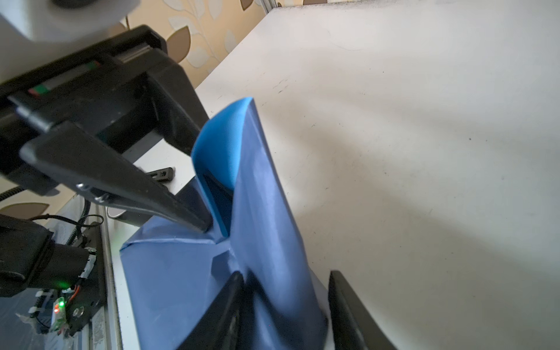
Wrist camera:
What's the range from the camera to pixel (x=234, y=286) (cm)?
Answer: Estimated at 7.5 centimetres.
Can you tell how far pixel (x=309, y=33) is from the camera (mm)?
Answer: I'd say 455 millimetres.
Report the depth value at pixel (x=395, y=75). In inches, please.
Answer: Approximately 11.4 inches.
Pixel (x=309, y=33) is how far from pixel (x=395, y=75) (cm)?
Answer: Best guess: 25.9 centimetres.
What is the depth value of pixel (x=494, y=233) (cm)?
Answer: About 16.2 centimetres.
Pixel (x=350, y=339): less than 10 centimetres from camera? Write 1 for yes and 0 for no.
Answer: 1
